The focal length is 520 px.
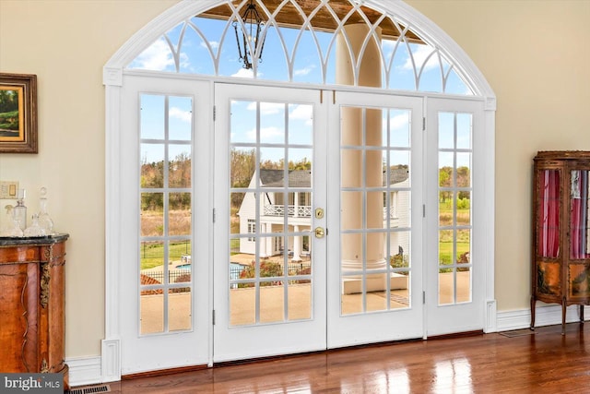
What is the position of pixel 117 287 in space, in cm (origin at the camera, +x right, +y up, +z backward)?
(-123, -62, -359)

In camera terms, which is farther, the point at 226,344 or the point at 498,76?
the point at 498,76

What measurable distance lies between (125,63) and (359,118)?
1.84 m

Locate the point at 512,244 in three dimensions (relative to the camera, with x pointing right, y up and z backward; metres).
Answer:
(2.03, -0.45, -4.85)

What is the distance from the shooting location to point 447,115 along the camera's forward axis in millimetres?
4582

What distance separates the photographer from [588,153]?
4.55 m

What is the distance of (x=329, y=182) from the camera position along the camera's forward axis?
4.16 m

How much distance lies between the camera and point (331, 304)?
13.7 feet

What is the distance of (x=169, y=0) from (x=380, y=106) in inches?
72.3

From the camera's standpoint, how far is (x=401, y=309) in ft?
14.4

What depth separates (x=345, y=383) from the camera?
137 inches

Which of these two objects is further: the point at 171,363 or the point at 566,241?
the point at 566,241

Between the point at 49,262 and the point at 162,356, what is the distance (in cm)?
109

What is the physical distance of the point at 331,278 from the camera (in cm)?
418

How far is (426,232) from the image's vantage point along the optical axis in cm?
450

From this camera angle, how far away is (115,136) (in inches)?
141

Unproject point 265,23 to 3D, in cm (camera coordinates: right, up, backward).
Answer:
(-22, 134, -402)

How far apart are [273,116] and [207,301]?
147 cm

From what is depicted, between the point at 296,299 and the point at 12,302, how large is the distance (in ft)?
6.47

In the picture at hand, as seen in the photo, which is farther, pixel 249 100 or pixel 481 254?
pixel 481 254

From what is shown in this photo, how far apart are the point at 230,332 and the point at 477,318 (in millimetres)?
2289
